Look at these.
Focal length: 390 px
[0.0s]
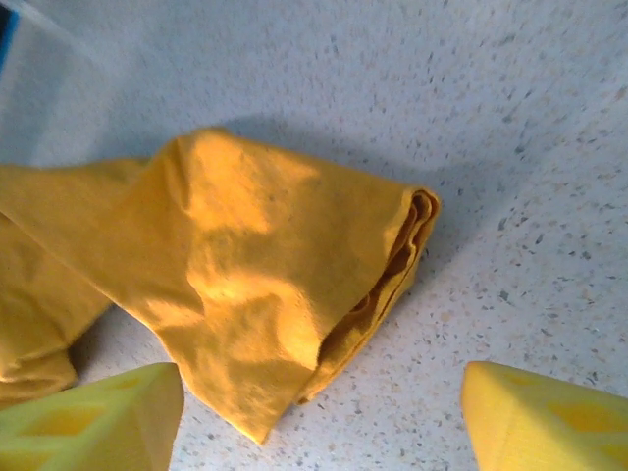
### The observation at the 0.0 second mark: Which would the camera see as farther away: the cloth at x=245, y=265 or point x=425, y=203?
The farther one is the cloth at x=245, y=265.

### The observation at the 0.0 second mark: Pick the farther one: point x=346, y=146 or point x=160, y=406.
Probably point x=346, y=146.

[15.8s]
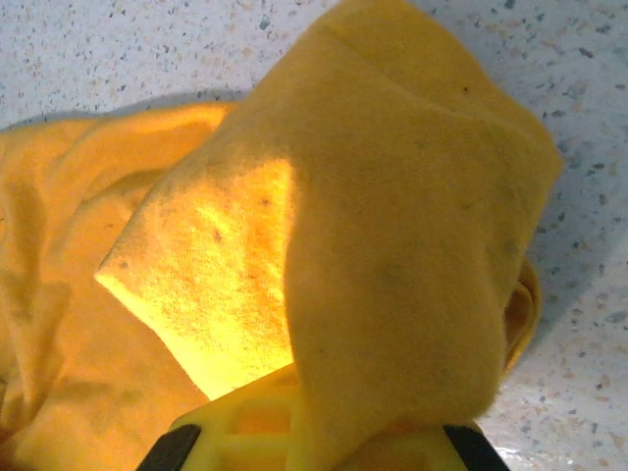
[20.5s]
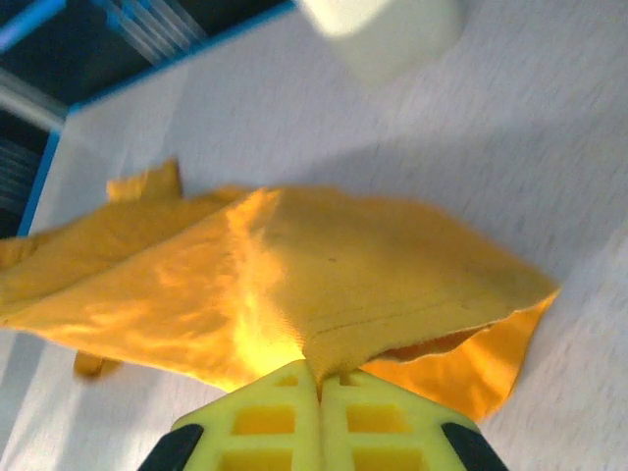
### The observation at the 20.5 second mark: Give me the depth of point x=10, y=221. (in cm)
I'd estimate 73.3 cm.

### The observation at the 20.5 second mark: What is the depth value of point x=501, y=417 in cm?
Somewhere near 25.4 cm.

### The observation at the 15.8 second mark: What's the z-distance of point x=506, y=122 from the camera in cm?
I'd say 8.8 cm.

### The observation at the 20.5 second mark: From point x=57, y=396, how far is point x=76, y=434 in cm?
Somewhere around 7.1 cm.

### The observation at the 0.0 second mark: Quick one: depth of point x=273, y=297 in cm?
Close to 19.1 cm.

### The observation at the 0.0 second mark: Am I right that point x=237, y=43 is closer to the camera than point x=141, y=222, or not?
No

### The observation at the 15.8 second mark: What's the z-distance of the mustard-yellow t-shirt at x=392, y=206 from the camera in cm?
7.0 cm.

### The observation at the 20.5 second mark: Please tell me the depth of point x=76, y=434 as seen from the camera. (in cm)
Around 45.7 cm.

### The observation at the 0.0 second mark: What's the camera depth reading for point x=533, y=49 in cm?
That's 18.3 cm.

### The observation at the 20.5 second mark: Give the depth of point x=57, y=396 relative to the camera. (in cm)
The camera is 49.9 cm from point x=57, y=396.

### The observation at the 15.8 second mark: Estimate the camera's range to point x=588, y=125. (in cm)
Around 9.1 cm.

